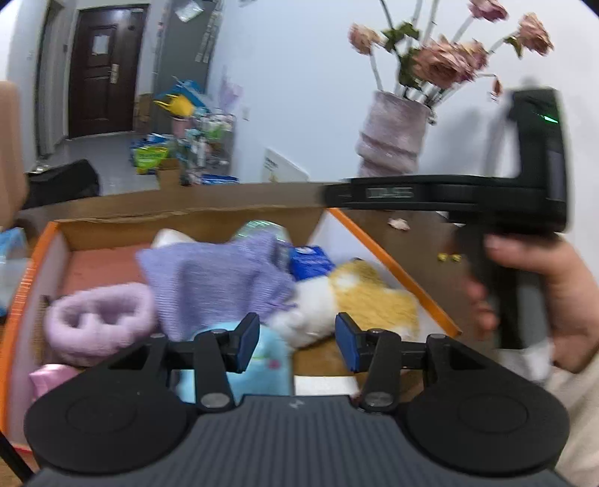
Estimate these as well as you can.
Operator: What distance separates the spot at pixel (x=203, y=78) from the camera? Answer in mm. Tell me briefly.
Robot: The spot at pixel (x=203, y=78) sits 2303mm from the camera.
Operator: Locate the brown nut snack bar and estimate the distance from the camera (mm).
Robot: I'd need a view that shows the brown nut snack bar, and this one doesn't.
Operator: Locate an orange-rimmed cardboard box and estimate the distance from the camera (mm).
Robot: (x=389, y=262), 267mm
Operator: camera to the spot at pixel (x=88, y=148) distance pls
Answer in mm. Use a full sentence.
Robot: The spot at pixel (x=88, y=148) appears at a camera distance of 2715mm.
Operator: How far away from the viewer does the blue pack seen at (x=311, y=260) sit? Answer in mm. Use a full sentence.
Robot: The blue pack seen at (x=311, y=260) lies at roughly 312mm from the camera.
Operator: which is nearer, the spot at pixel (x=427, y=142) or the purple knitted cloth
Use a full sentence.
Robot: Between the spot at pixel (x=427, y=142) and the purple knitted cloth, the one that comes first in depth is the purple knitted cloth.
